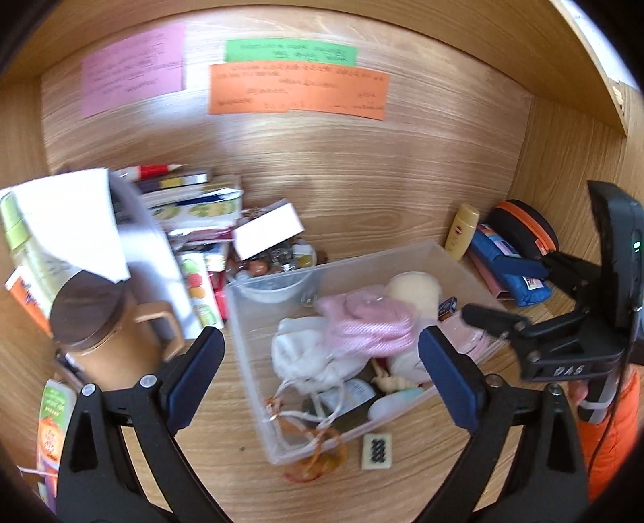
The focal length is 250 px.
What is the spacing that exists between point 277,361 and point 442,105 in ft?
1.224

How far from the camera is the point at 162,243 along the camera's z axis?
0.161 m

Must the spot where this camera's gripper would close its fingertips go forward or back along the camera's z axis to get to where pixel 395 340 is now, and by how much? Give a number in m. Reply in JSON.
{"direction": "forward", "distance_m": 0.046}

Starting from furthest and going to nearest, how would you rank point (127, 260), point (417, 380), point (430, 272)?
point (430, 272), point (417, 380), point (127, 260)

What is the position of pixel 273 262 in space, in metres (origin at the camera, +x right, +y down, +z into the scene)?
(-0.052, 0.002, 0.260)

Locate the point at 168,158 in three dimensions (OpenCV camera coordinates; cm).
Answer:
(-17.8, -11.9, 23.0)

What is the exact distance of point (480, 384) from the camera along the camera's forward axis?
0.208 ft

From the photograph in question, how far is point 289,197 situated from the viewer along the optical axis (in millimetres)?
306

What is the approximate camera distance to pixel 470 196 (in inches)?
14.86

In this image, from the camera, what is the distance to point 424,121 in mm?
278

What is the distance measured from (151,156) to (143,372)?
23.3cm

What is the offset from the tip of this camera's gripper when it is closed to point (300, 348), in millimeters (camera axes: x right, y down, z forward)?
(-17, 35, 57)

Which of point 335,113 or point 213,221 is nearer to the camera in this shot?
point 213,221

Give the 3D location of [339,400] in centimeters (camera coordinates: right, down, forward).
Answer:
(1.3, 10.1, 15.8)

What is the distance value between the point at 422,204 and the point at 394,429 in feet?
1.049

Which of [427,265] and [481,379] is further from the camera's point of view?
[427,265]

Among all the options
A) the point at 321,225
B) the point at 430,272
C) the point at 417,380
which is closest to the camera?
the point at 417,380

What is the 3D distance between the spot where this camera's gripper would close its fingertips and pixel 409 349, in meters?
0.097

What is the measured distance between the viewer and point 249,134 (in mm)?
245

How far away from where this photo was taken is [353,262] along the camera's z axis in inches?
10.27

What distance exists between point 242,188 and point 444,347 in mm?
273

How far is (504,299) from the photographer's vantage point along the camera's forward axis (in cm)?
32.6

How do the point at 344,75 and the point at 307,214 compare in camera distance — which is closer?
the point at 344,75

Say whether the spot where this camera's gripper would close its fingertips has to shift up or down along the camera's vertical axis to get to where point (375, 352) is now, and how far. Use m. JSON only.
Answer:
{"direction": "down", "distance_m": 0.035}

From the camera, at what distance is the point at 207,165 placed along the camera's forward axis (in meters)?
0.252

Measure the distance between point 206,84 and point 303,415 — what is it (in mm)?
320

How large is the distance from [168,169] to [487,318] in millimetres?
313
